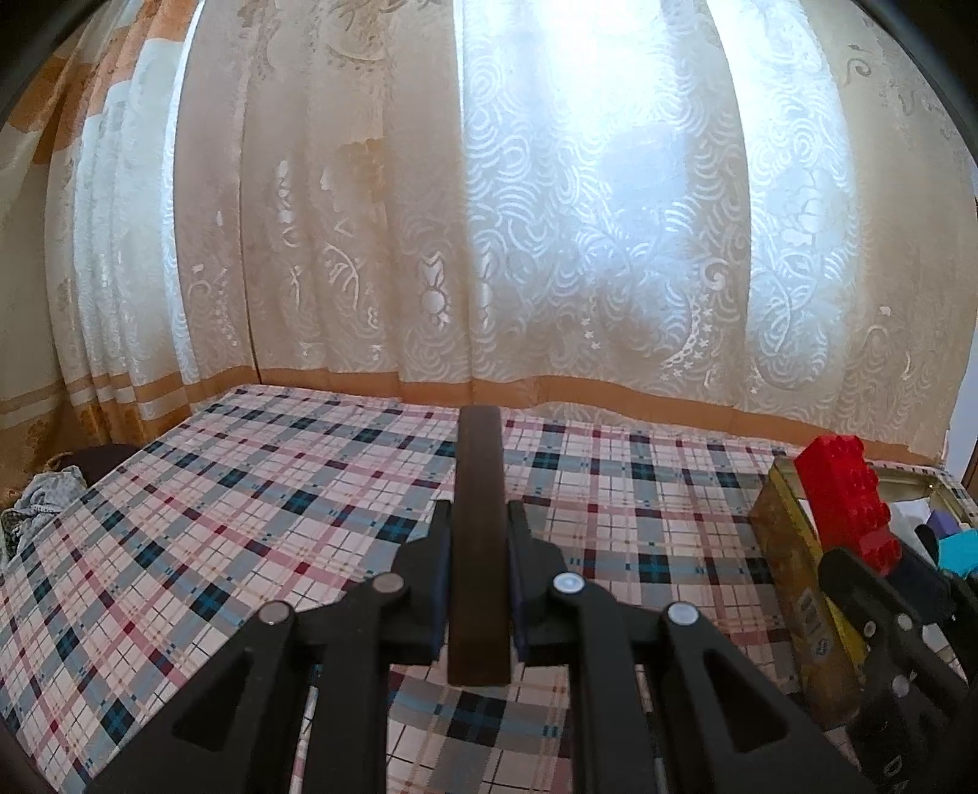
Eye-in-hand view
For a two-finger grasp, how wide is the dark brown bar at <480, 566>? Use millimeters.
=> It measures about 15 mm.
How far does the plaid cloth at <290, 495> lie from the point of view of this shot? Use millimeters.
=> Approximately 261 mm.
